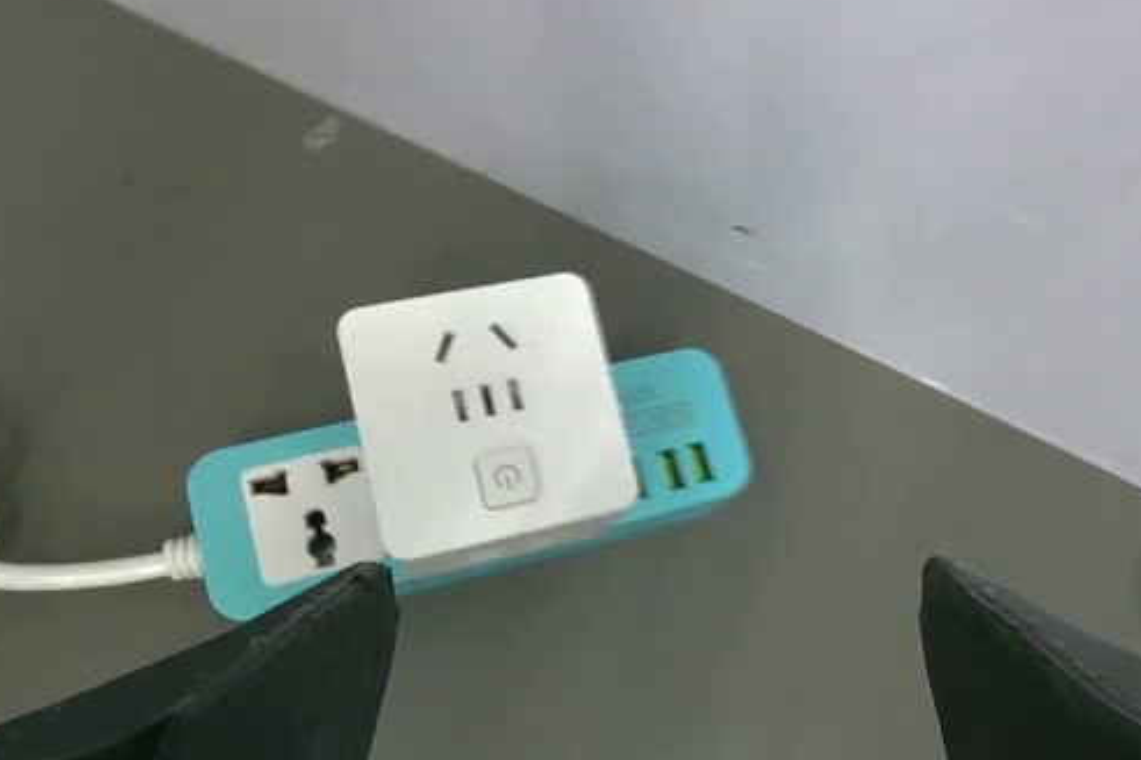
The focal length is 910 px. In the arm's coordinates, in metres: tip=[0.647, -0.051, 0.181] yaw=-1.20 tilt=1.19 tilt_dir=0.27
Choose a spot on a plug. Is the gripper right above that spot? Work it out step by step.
Plug: at (484, 393)
Going straight down, the gripper lands at: (545, 665)
Error right in the image ≈ -0.027 m
Error up in the image ≈ 0.055 m
Image right, in the arm's axes = (cos(yaw), sin(yaw)) = (cos(-1.20), sin(-1.20)) = (0.362, -0.932)
Image up, in the arm's axes = (-sin(yaw), cos(yaw)) = (0.932, 0.362)
Move = error right * image right + error up * image up = -0.027 * (0.362, -0.932) + 0.055 * (0.932, 0.362) = (0.041, 0.045) m
Goal = tip + move = (0.647, -0.051) + (0.041, 0.045) = (0.688, -0.006) m
Length of the move = sqrt(0.041^2 + 0.045^2) = 0.061 m
Lined up (within 0.02 m)? 0.061 >= 0.02, so no
